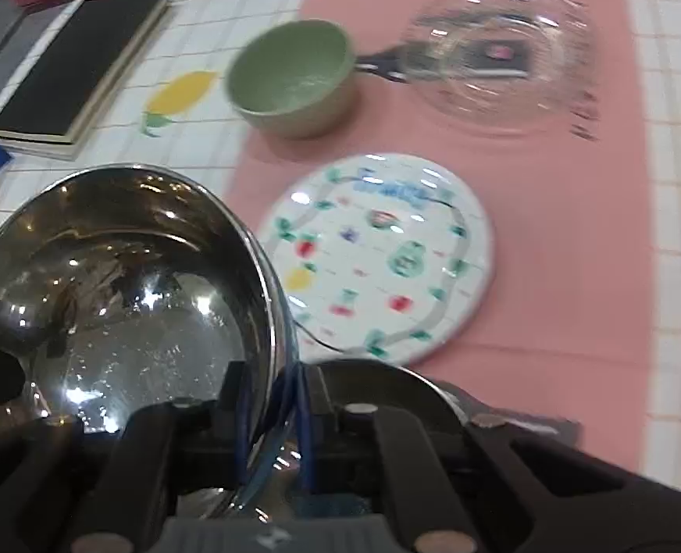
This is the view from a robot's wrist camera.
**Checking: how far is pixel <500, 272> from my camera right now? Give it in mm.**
324 millimetres

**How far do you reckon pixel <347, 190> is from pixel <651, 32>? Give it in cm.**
26.4 centimetres

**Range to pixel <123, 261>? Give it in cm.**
18.3 centimetres

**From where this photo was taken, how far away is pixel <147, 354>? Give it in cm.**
17.6 centimetres

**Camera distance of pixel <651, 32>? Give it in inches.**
14.4 inches

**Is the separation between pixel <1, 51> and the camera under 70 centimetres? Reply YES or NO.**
NO

